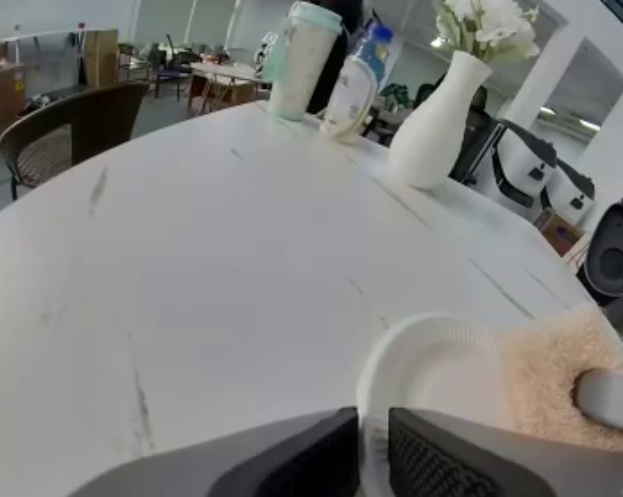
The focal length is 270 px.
Input: Which one is closer to the lens, the point at (563, 210) or the point at (546, 113), in this image?
Output: point at (563, 210)
Input: is the camera less than 4 m away from the point at (586, 213)
Output: Yep.
Input: the depth at the point at (364, 456)? I need it in meters. Just the number.
Output: 0.10
Input: Please give distance of the point at (412, 42) from the point at (145, 113). I need it in meters. Just the number.
Output: 4.86
Input: is the camera less than 0.67 m away from the point at (550, 290)
Output: Yep.
